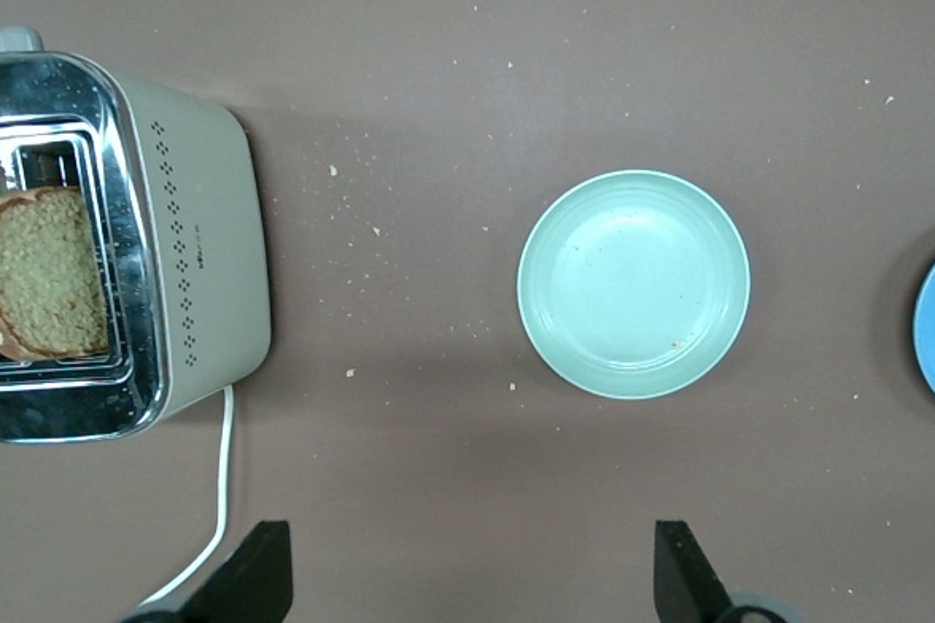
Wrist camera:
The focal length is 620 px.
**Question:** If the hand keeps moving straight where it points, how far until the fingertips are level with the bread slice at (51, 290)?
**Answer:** 21.5 cm from the fingertips.

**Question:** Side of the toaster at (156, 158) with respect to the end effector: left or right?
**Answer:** Left!

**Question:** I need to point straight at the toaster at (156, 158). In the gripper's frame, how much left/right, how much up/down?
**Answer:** It's 22.3 cm to the left and 13.4 cm up.

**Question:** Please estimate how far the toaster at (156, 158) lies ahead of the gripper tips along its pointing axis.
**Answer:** 24.7 cm.

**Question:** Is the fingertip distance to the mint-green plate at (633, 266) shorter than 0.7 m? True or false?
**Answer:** True

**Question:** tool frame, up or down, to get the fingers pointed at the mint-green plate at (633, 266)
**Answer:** Shift up.

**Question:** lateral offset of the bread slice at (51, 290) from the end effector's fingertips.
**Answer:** Probably 27.4 cm to the left.

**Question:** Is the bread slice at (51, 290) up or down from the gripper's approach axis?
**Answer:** Move up.

